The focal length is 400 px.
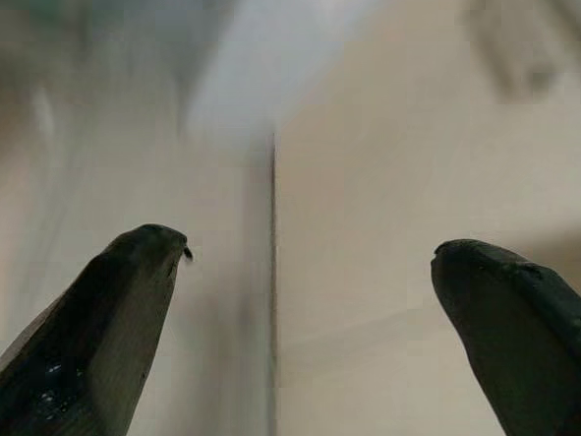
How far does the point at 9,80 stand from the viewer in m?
0.813

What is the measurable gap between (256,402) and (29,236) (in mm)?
567

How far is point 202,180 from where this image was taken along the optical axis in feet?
3.063

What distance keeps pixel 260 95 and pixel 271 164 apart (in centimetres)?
18.6

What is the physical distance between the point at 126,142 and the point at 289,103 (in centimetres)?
37.7

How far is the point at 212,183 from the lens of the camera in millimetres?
948

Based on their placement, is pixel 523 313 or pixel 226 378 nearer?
pixel 523 313

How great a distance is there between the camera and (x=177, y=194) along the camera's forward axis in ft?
2.900

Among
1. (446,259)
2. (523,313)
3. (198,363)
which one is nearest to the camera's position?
(523,313)

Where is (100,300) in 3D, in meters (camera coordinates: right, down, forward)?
(-0.032, 0.014, 0.066)

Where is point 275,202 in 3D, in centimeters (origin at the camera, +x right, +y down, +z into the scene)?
(-3.5, -3.7, 92.4)

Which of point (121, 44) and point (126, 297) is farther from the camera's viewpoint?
point (121, 44)

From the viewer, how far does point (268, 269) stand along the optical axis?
932 mm

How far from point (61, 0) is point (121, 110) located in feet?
0.852

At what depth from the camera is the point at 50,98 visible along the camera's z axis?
83.7 centimetres

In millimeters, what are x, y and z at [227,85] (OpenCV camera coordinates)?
(-137, -288, 855)

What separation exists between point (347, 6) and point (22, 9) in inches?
27.29

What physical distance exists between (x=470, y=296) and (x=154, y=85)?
103.4cm

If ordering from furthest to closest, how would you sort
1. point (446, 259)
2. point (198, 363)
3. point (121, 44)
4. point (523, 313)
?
point (121, 44) > point (198, 363) > point (446, 259) > point (523, 313)

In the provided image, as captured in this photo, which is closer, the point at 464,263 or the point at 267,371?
the point at 464,263

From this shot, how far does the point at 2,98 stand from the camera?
0.798 m

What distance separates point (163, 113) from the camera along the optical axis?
956 mm

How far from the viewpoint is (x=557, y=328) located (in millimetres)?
63
